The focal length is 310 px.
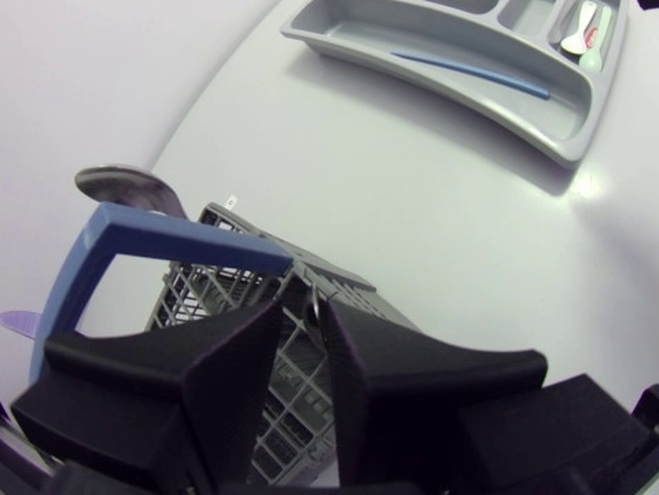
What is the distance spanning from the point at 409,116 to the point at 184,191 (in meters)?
0.331

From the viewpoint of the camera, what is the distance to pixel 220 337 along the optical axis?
0.061 metres

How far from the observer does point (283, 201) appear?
31.8 centimetres

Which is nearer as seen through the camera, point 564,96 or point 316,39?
point 564,96

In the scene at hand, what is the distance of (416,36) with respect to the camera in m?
0.276

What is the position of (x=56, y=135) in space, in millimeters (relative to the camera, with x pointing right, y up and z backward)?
(-459, 178, -347)

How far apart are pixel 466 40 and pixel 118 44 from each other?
506mm

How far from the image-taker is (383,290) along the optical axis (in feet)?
0.798

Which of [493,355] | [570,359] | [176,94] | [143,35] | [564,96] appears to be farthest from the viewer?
[176,94]

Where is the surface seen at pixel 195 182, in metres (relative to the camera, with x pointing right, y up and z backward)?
(-0.193, 0.092, -0.412)

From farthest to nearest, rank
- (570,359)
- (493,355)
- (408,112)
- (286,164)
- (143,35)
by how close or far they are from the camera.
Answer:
1. (143,35)
2. (286,164)
3. (408,112)
4. (570,359)
5. (493,355)

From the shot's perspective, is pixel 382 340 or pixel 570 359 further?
pixel 570 359

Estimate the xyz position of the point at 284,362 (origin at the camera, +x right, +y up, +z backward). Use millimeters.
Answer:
(-20, -52, -133)

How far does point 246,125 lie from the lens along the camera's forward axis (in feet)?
1.264

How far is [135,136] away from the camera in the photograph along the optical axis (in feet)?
1.507

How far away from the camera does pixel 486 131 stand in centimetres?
22.7

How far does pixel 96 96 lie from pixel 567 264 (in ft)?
2.118

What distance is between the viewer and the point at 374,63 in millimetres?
273

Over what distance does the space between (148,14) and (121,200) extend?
45.1cm

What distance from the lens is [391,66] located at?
23.6 cm

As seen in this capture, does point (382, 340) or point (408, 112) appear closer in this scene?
point (382, 340)

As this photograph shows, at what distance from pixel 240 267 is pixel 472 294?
0.167 metres
